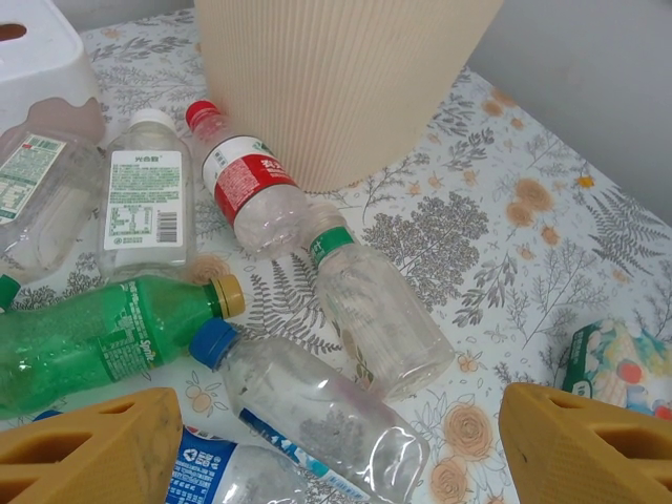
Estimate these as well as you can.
Is the target, the green bottle at pixel (110, 333), left or right of where the fingers are? Return JSON.
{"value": "left"}

The green bottle at pixel (110, 333): how far in front of the fingers, along the direction the hand points? Measure in inches. Return JSON.
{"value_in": 4.9}

